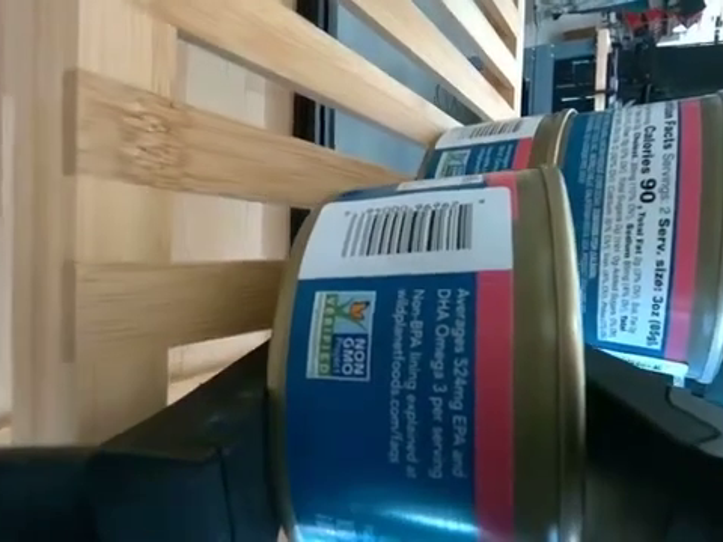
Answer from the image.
- The like tin @ (649, 197): less than 16 cm from camera?
- yes
- Which of the spot at (302, 342) and the spot at (618, 172) is at the greater distance from the camera?
- the spot at (618, 172)
- From the camera, how far is the spot at (711, 256)?
- ~11.8 cm
